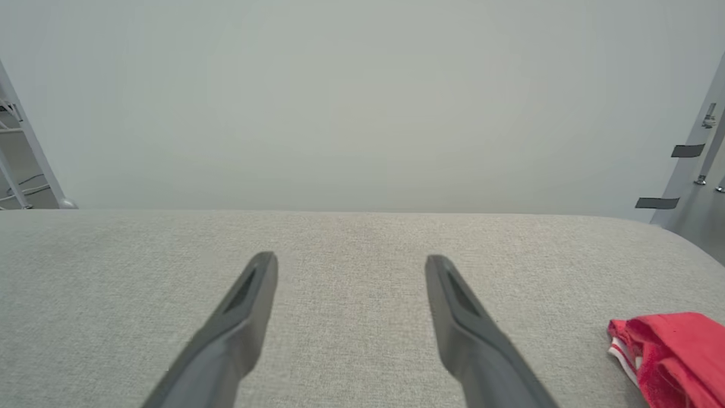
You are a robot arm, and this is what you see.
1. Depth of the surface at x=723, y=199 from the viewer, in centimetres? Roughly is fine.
Approximately 136 cm.
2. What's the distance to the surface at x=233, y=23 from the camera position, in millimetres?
Somewhere near 580 mm.
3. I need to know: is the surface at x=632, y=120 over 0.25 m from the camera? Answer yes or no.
yes
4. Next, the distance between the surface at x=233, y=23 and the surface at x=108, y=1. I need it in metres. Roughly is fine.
approx 0.21 m
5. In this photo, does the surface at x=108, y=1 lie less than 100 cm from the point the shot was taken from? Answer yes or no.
yes
